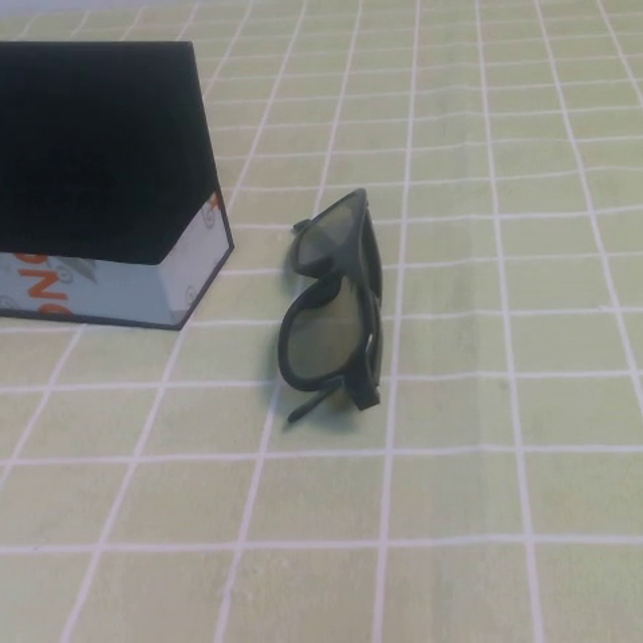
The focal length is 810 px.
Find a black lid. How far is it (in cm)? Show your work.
Location: (101, 168)
Endpoints: (101, 43), (101, 259)
Size in pixels = 259 − 43 = 216 px
Actual size ≈ 9.4 cm
Depth = focal length × actual size / size in pixels = 810 × 9.4 / 216 = 35.2 cm
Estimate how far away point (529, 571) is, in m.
0.267
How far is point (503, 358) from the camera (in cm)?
34.9
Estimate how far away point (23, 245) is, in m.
0.372
